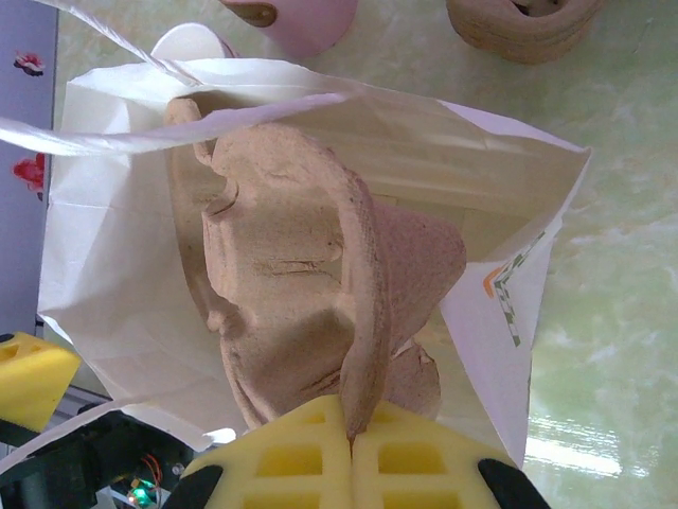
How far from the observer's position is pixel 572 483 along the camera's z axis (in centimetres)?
32.4

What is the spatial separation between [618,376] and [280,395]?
29.3 cm

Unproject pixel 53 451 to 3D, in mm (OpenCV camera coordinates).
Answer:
(-297, 201, 420)

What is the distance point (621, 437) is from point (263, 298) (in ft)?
1.033

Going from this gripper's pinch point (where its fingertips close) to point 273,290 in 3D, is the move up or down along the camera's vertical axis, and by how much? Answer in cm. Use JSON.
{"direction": "up", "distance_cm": 2.4}

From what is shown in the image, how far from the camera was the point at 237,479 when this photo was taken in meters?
0.060

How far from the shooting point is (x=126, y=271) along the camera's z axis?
207mm

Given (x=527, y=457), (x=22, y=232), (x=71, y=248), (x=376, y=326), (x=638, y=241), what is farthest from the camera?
(x=22, y=232)

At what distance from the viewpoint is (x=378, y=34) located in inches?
15.68

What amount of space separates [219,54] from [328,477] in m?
0.316

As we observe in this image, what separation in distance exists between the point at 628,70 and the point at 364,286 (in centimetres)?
35.5

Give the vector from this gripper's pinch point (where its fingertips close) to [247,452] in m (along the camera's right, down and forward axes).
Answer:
(-0.017, -0.004, -0.025)

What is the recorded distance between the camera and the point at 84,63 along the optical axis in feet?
1.954

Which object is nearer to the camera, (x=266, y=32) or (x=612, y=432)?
(x=612, y=432)

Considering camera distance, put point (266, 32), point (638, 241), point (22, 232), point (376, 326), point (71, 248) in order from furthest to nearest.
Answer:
point (22, 232), point (266, 32), point (638, 241), point (71, 248), point (376, 326)

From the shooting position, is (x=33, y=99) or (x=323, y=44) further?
(x=33, y=99)

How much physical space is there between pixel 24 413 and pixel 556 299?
14.19 inches

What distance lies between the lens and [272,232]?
14.0 centimetres

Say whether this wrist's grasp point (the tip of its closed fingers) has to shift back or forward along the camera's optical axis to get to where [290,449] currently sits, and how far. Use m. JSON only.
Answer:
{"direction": "back", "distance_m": 0.022}

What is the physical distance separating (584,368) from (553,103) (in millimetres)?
213

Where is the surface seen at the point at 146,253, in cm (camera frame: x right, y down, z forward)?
(-10.2, -0.1, 21.4)

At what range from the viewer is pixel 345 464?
6.4 centimetres

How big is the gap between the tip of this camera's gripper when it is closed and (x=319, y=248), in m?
0.061

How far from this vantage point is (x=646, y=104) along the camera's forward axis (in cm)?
30.5

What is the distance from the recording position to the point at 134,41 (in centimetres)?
54.9

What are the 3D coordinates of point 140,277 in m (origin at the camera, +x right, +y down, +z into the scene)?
(-0.104, 0.011, 0.211)
